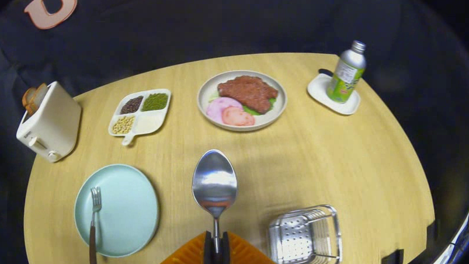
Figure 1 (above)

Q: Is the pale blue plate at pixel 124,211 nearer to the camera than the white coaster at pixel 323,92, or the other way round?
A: It looks like the pale blue plate is nearer.
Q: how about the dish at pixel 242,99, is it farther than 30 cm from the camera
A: Yes.
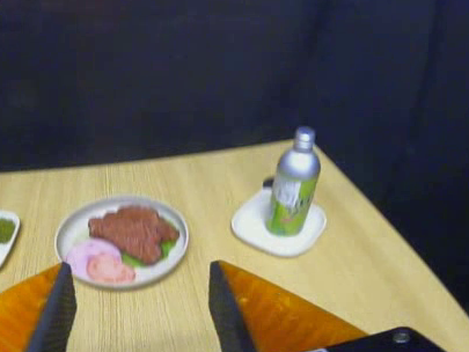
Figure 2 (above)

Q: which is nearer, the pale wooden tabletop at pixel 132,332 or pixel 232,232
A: It looks like the pale wooden tabletop at pixel 132,332 is nearer.
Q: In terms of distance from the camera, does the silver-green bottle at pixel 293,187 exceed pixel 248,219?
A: No.
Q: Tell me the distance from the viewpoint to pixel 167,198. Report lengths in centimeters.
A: Approximately 70.8 cm.
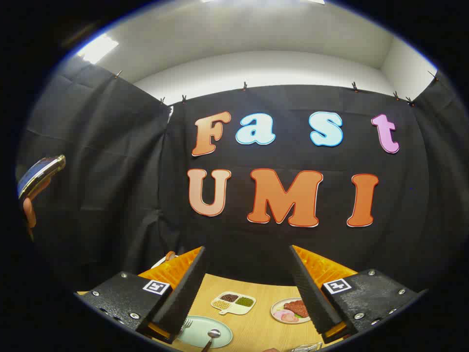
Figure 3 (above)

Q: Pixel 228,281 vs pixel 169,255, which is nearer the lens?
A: Pixel 169,255, I think.
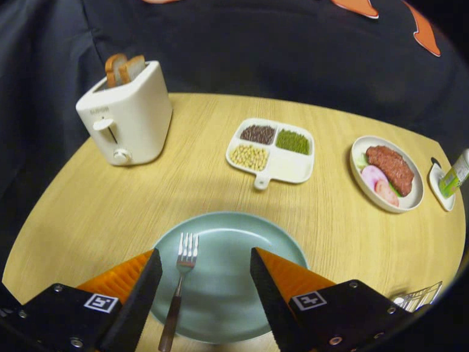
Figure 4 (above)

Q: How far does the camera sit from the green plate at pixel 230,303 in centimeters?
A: The depth is 20.9 cm.
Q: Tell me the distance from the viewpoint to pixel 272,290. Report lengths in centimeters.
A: Roughly 9.4 cm from the viewpoint.
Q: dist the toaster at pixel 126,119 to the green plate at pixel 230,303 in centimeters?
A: Best guess: 34.6 cm.
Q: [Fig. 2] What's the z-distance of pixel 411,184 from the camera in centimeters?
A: Depth: 104.3 cm.
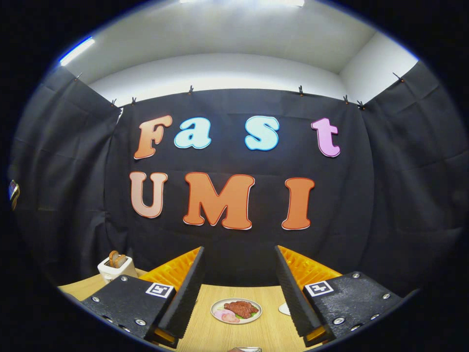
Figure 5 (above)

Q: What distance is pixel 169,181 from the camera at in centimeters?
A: Estimated at 86.6 cm.
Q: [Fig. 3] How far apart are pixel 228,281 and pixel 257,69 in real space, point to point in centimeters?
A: I'd say 166.5 cm.
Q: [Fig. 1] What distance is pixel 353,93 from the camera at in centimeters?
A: I'd estimate 45.9 cm.
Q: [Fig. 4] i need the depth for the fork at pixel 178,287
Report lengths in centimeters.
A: Maybe 21.0 cm.
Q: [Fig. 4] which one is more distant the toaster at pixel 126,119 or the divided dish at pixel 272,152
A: The divided dish is further.
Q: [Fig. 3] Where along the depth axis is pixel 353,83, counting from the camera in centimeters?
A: 69.1 cm or so.
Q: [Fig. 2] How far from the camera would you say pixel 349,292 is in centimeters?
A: It's 52.0 cm away.
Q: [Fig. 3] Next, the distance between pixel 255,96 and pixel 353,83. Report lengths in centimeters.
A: Straight line: 73.1 cm.
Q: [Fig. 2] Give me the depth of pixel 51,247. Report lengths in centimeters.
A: Estimated at 57.1 cm.
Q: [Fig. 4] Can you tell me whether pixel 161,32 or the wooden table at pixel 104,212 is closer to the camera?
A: It's the wooden table at pixel 104,212.
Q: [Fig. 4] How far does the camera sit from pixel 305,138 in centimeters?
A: Looks like 42.2 cm.
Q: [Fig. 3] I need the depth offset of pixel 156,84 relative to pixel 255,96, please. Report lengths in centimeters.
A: Looks like 40.1 cm.
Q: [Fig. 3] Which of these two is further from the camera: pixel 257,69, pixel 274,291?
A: I'd go with pixel 257,69.
